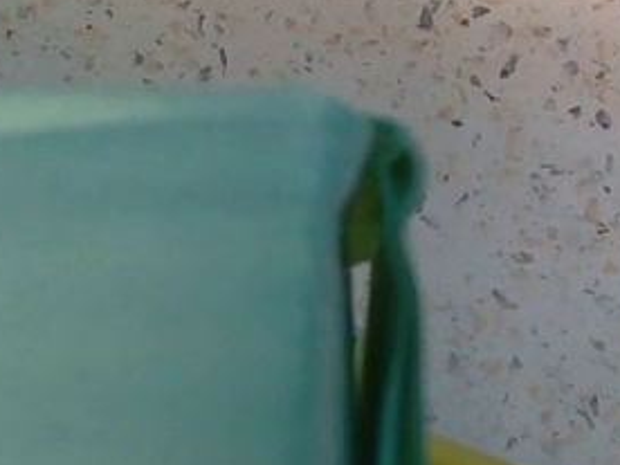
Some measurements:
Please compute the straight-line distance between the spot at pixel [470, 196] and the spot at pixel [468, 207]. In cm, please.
0.2 cm

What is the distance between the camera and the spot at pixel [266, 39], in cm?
14.5 cm

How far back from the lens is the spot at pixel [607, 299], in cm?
14.2 cm

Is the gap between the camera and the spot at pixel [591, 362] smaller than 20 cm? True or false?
True

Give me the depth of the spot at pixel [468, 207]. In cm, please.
14.3 cm

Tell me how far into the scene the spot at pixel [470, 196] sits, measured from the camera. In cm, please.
14.3 cm

